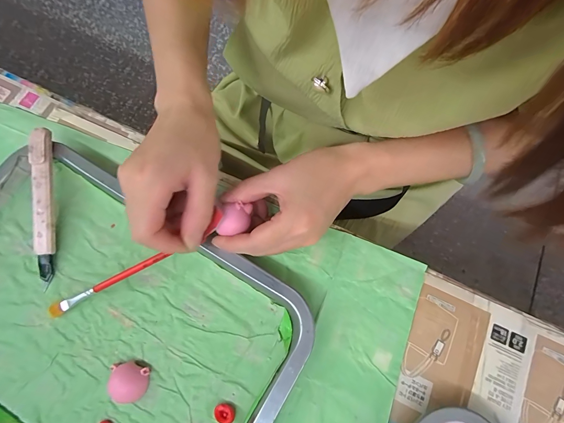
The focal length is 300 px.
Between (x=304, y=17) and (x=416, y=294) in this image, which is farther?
(x=416, y=294)

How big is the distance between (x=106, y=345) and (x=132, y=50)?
4.477ft

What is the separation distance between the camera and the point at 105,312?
0.829 ft

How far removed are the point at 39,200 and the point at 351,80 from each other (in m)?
0.273

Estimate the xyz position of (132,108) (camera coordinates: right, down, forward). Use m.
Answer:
(-0.577, -0.398, 1.169)

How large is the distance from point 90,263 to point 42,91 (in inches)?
7.88

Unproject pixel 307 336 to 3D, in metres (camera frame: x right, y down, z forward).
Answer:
(0.020, 0.094, 0.227)

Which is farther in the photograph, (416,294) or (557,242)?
(557,242)

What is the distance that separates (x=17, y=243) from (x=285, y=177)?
246mm

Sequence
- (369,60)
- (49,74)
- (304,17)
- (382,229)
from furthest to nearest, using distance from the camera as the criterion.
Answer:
(49,74) → (382,229) → (304,17) → (369,60)

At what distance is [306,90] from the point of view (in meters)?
0.252

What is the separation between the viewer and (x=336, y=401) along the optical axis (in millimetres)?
233

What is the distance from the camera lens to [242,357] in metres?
0.241

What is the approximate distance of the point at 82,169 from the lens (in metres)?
0.266

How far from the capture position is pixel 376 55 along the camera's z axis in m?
0.160

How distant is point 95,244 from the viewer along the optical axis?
0.882 ft

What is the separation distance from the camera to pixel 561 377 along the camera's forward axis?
0.237m

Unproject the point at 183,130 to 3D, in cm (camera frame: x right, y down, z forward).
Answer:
(-6.7, -5.5, 20.6)

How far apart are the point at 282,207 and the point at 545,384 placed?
0.250 m

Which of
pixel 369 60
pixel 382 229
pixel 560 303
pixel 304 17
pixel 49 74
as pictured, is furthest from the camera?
pixel 49 74

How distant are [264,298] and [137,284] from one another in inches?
4.35

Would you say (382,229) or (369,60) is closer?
(369,60)

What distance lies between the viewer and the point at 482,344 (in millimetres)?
242
